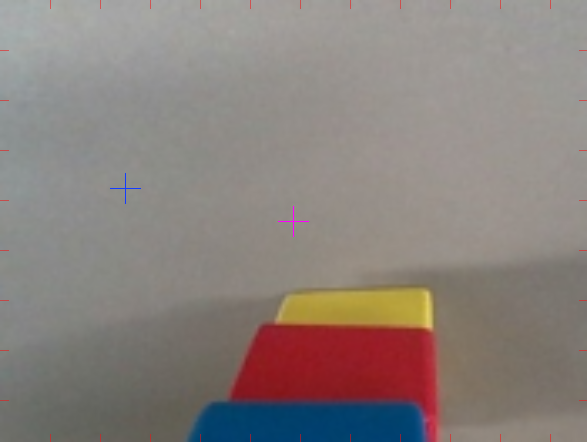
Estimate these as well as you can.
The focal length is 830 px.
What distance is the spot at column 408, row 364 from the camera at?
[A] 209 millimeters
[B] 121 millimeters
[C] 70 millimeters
[A] 209 millimeters
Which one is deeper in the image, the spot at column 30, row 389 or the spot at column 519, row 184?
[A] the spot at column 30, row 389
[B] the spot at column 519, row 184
[A] the spot at column 30, row 389
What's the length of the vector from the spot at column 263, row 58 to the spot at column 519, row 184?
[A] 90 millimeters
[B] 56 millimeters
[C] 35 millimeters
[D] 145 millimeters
[A] 90 millimeters
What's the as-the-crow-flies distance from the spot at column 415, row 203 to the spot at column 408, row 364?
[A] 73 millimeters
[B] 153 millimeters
[A] 73 millimeters
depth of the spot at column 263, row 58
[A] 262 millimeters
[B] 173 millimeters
[A] 262 millimeters
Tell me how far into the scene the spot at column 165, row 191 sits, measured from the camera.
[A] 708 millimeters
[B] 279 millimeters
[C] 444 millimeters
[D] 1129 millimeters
[B] 279 millimeters
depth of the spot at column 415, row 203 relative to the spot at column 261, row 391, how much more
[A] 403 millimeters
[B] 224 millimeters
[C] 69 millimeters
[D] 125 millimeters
[C] 69 millimeters
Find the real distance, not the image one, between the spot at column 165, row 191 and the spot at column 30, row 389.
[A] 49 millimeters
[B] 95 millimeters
[B] 95 millimeters
